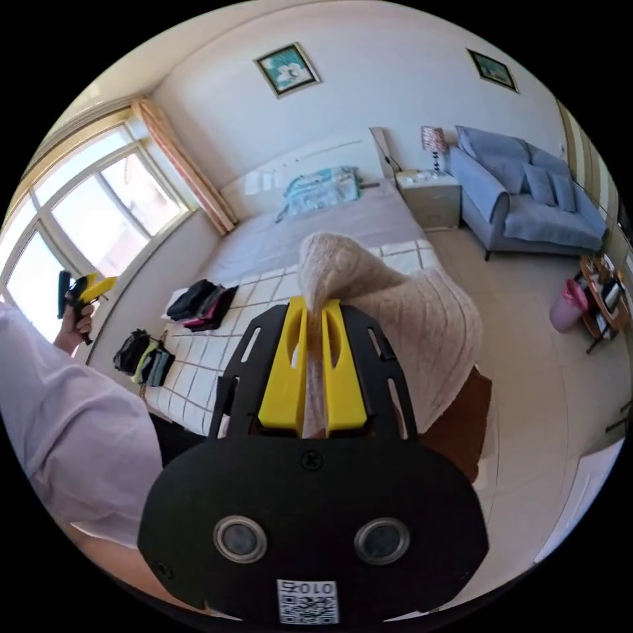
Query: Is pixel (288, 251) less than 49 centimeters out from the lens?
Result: no
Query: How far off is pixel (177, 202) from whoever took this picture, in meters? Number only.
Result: 1.555
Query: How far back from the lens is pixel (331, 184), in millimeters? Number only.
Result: 1303
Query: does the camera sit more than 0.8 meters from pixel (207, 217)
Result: yes
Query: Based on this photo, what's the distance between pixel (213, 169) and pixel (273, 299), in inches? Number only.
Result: 79.7
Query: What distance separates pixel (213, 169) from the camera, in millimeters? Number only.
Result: 1488
